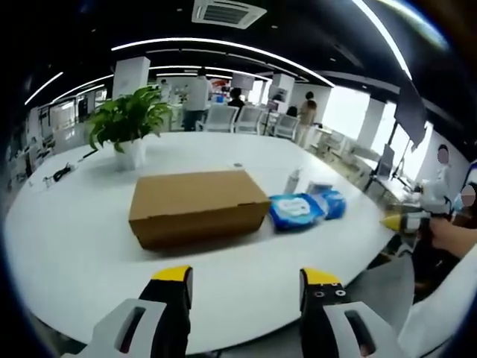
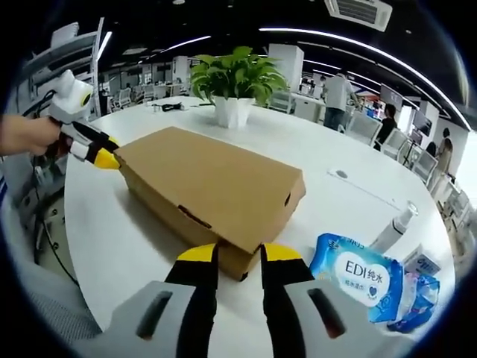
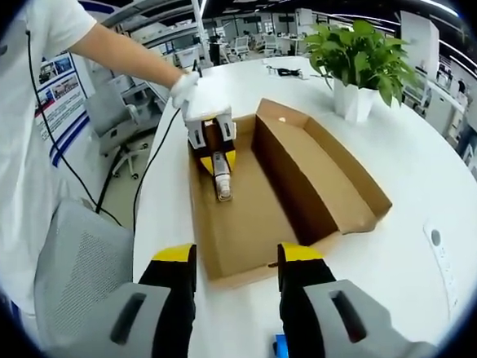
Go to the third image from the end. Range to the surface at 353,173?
roughly 142.9 inches
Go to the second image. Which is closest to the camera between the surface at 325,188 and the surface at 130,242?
the surface at 130,242
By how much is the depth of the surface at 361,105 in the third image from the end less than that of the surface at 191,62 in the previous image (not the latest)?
66.1 inches
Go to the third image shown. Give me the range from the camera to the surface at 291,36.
roughly 161.2 inches
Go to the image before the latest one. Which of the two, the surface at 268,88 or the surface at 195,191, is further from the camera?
the surface at 268,88
